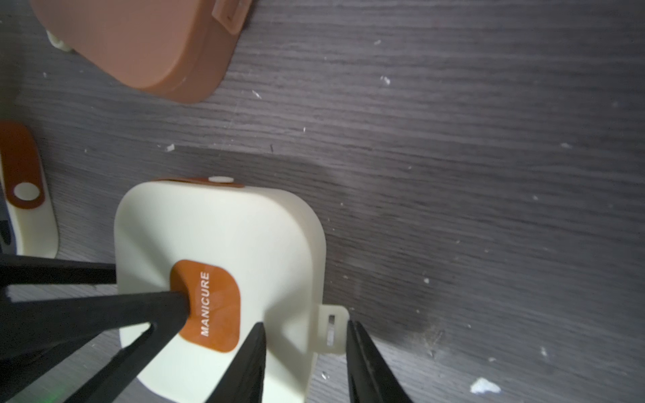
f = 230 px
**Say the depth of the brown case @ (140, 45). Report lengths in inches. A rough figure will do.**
4 inches

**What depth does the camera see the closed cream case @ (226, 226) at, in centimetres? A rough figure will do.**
9 centimetres

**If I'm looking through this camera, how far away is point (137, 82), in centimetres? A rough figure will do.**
10 centimetres

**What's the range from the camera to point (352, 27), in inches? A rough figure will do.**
4 inches

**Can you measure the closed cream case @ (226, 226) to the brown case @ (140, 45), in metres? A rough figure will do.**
0.08 metres

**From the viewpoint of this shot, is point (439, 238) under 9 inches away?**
yes

